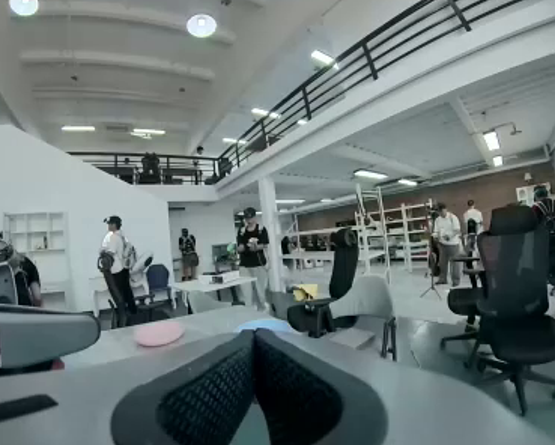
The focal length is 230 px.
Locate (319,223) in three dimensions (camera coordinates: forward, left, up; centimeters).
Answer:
(661.5, -123.7, -2.4)

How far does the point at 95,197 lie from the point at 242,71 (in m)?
4.400

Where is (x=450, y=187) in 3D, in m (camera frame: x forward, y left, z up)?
(5.584, -4.879, 0.971)

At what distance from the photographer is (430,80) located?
6.381ft

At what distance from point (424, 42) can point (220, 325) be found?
3.468m

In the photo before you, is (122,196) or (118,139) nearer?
(122,196)

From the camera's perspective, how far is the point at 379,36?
246.5 centimetres

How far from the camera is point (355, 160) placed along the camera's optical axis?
4.397 m

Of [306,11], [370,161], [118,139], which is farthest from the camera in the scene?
[118,139]

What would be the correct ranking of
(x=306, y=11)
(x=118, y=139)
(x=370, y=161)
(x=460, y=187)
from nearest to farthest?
1. (x=306, y=11)
2. (x=370, y=161)
3. (x=460, y=187)
4. (x=118, y=139)

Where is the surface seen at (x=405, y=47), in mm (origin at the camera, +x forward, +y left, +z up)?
(2231, -1639, 2165)

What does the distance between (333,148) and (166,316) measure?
10.428 feet

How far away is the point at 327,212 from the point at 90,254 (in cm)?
593.5

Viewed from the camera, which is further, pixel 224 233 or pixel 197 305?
pixel 224 233

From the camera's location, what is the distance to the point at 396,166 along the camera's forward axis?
4.927 m

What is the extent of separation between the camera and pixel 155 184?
18.787 feet

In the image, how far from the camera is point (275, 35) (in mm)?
3859

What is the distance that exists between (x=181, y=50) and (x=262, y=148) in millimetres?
3486

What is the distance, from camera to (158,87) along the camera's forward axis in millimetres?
5781

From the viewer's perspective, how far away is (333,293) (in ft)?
6.690

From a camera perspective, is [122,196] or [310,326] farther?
[122,196]

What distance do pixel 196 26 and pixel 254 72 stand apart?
5.801 ft

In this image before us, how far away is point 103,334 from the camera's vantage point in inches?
35.37
